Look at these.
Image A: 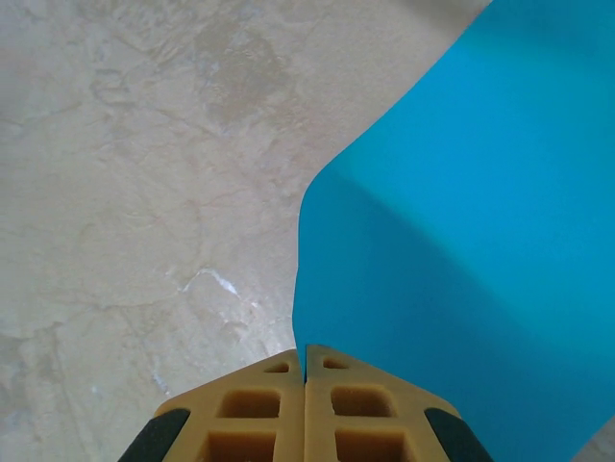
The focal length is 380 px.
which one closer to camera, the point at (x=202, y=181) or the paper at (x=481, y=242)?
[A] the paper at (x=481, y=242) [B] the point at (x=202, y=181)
[A] the paper at (x=481, y=242)
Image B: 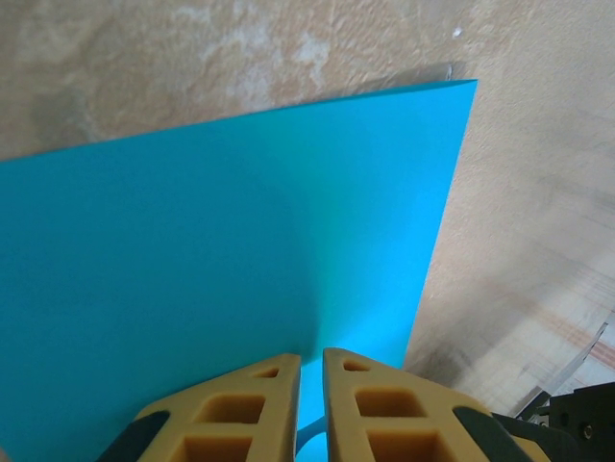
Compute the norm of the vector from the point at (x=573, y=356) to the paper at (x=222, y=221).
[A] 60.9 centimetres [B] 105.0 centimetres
[A] 60.9 centimetres
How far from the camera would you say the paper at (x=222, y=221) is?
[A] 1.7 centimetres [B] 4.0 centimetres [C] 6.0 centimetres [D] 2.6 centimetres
[C] 6.0 centimetres
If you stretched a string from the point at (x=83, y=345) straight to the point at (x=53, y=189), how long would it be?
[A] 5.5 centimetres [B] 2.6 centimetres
[B] 2.6 centimetres
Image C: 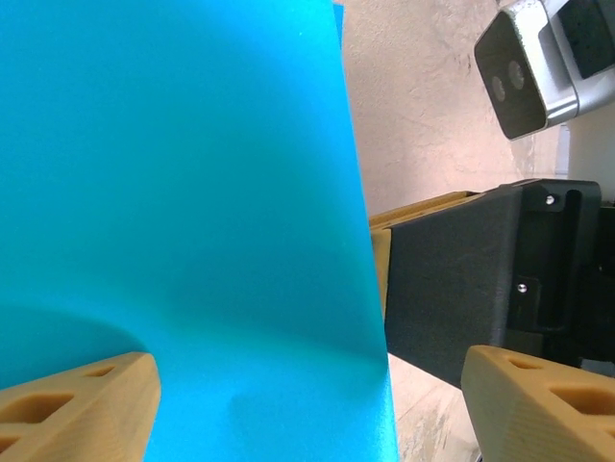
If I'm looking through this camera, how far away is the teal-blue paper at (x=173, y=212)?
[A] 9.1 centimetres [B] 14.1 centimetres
[A] 9.1 centimetres
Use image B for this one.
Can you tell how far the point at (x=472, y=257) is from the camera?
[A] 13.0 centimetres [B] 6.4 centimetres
[A] 13.0 centimetres
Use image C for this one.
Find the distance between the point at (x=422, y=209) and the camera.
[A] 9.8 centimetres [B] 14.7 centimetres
[B] 14.7 centimetres
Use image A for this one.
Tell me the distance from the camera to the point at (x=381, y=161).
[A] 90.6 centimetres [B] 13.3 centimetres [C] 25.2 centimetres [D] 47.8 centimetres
[B] 13.3 centimetres
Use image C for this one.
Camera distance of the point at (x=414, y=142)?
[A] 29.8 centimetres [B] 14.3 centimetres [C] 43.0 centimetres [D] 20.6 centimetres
[D] 20.6 centimetres
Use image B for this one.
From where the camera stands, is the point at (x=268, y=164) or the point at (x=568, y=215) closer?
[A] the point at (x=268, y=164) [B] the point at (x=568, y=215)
[A] the point at (x=268, y=164)
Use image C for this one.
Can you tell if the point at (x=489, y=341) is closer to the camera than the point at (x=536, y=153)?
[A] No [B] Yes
[B] Yes
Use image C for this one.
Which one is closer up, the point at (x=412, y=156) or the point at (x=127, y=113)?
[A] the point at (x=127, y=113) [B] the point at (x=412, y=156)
[A] the point at (x=127, y=113)
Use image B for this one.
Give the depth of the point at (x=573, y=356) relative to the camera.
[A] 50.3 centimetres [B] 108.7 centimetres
[A] 50.3 centimetres
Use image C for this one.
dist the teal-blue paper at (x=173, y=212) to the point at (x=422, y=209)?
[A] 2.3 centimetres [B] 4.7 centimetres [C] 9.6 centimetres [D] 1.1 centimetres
[C] 9.6 centimetres
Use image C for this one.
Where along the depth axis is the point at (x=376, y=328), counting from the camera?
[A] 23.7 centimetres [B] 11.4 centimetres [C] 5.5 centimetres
[B] 11.4 centimetres
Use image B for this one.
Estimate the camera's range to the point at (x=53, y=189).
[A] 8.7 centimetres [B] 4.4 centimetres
[B] 4.4 centimetres
